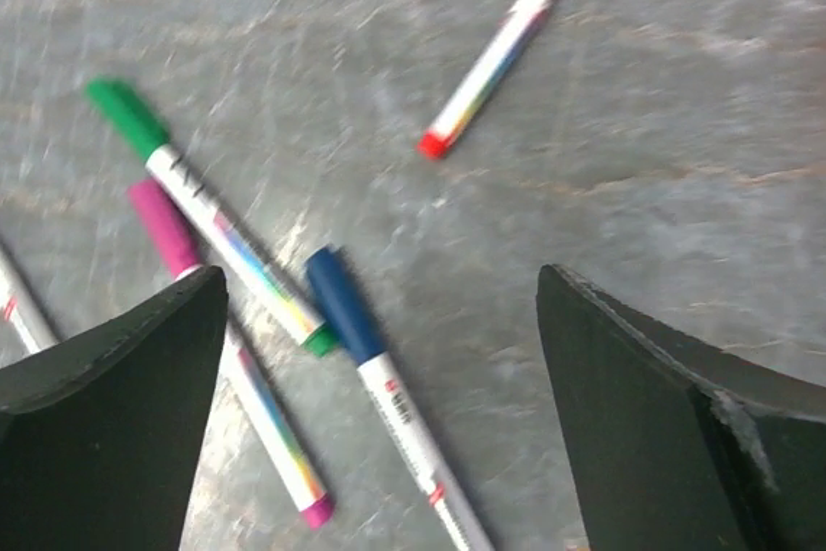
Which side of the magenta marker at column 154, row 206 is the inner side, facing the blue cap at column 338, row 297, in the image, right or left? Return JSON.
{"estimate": "right"}
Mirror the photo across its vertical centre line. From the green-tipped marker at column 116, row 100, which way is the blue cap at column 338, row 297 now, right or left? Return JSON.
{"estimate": "left"}
